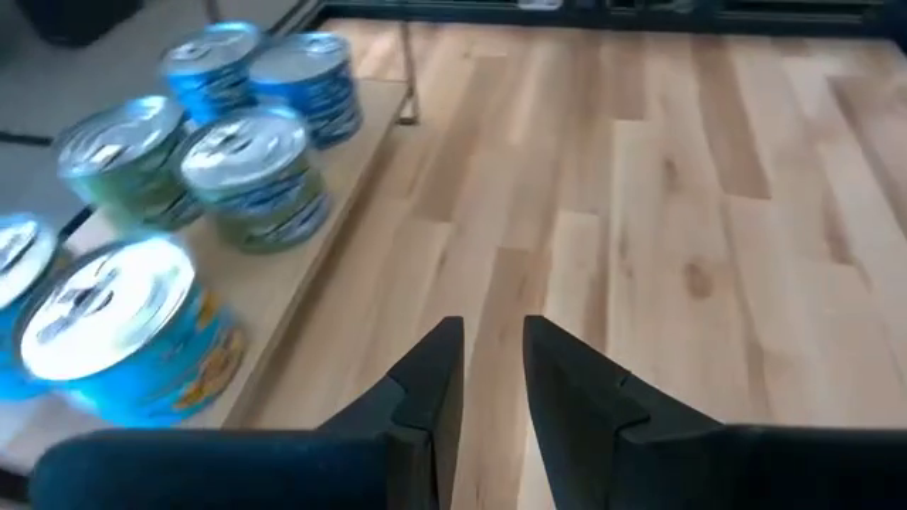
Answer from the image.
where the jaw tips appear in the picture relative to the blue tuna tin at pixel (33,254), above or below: below
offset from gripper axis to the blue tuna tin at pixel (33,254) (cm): left by 23.7; down by 2.5
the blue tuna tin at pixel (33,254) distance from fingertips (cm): 27.3
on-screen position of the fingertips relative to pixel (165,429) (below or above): above
